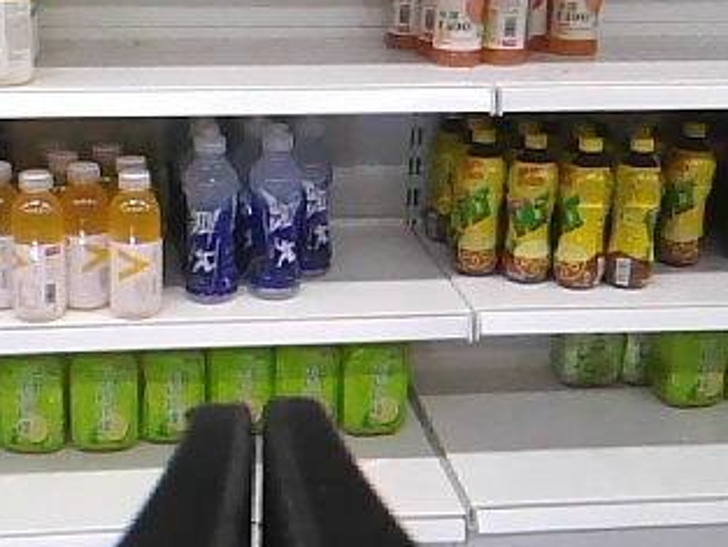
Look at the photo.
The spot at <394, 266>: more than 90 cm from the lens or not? yes
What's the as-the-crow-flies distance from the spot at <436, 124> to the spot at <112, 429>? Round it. ~64 cm
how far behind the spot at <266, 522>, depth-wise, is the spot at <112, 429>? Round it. ~147 cm
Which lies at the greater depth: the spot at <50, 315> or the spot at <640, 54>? the spot at <640, 54>
